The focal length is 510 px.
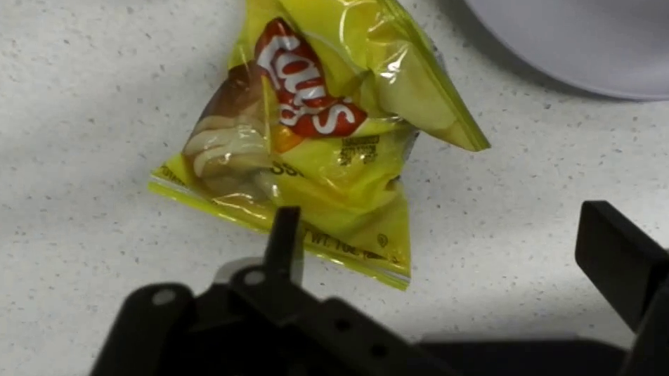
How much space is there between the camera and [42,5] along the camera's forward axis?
0.227 meters

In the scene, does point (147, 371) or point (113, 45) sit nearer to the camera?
point (147, 371)

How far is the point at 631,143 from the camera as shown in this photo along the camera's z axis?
27.2 centimetres

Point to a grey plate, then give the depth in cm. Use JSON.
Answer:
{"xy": [593, 31], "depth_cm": 23.3}

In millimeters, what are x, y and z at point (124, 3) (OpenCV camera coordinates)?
(-94, -82, 227)

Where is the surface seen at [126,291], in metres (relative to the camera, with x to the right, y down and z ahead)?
(-0.131, 0.065, 0.328)

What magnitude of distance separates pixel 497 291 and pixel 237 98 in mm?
216

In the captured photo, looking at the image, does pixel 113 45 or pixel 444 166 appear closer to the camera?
pixel 113 45

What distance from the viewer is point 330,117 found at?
0.700 feet

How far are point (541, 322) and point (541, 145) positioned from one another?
5.64 inches

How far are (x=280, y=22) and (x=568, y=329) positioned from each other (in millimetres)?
292

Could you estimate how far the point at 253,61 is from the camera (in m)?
0.204

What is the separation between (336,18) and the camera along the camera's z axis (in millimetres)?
186

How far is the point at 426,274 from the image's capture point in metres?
0.325

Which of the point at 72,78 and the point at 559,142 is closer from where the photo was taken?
the point at 72,78

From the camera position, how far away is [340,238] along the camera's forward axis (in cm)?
22.4

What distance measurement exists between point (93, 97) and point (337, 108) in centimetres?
12.7

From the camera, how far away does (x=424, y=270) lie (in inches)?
12.72
